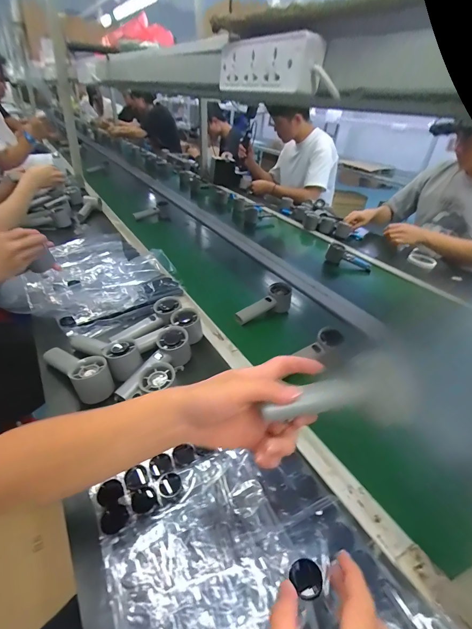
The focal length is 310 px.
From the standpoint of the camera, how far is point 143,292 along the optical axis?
743mm

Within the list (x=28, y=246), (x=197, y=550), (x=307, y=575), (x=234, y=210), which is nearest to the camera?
(x=307, y=575)

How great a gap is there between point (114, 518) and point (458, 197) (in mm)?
1565

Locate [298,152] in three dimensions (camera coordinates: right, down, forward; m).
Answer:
(0.371, -0.970, 1.850)

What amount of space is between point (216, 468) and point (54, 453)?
19.6cm

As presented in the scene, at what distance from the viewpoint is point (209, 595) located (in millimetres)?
310

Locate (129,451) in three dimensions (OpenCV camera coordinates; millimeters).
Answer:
(-106, 136, 306)

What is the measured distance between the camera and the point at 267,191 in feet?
5.88

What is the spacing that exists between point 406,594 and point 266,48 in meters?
0.61

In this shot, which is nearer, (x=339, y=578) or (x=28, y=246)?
(x=339, y=578)

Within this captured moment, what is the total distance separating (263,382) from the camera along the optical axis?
27.8cm

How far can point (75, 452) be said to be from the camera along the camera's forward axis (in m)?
0.30

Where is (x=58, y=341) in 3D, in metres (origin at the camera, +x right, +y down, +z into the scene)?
(-0.349, 0.053, 0.608)

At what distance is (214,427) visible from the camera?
0.967 ft

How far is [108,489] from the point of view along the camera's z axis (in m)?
0.38

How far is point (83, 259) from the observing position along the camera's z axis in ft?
2.92

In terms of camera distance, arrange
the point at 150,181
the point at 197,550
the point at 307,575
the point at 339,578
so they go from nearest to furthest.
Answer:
the point at 339,578 → the point at 307,575 → the point at 197,550 → the point at 150,181

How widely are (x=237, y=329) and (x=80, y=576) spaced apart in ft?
1.60

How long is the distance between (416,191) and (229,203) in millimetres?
892

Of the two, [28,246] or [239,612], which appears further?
[28,246]

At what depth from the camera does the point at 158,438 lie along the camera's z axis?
0.31 m

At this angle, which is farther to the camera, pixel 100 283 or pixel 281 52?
pixel 100 283

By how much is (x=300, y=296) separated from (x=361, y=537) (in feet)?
1.76
